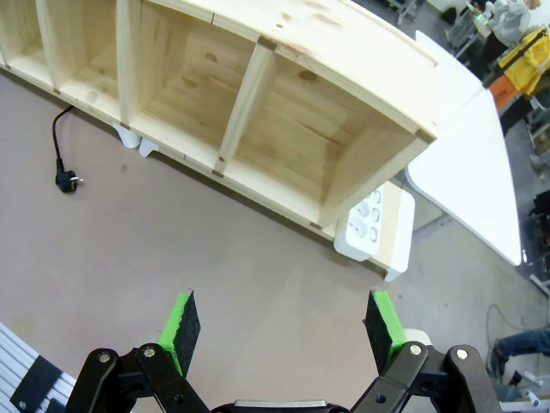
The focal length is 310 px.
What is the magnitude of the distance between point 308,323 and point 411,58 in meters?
0.451

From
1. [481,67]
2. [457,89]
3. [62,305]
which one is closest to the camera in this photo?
[62,305]

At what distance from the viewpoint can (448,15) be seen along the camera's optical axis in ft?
14.680

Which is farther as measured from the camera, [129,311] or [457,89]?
[457,89]

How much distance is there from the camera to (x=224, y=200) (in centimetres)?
56.2

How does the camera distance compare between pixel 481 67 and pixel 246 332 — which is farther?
pixel 481 67

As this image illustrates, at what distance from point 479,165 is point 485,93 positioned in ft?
2.399

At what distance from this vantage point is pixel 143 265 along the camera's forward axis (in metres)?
0.465

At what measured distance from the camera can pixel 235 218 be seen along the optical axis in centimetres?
55.4

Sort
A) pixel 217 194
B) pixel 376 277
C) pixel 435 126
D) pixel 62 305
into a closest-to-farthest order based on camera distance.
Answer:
pixel 435 126 → pixel 62 305 → pixel 217 194 → pixel 376 277

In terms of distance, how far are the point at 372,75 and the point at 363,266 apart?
0.403m

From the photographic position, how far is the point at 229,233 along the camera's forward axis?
54.0 cm

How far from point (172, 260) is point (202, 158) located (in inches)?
6.86

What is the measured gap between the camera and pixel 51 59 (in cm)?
39.4

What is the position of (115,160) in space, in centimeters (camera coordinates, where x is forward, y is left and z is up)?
(51.7, 30.2, 9.7)

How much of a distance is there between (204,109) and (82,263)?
34.6 centimetres

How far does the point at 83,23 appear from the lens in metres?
0.412

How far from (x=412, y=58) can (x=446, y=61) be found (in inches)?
51.22

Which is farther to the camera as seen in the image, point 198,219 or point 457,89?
point 457,89

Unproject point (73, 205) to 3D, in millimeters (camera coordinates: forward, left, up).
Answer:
(458, 355, 14)

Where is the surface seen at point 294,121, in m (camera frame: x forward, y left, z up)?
(0.593, -0.030, 0.179)

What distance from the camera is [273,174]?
0.539 metres

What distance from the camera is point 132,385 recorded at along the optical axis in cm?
8.8
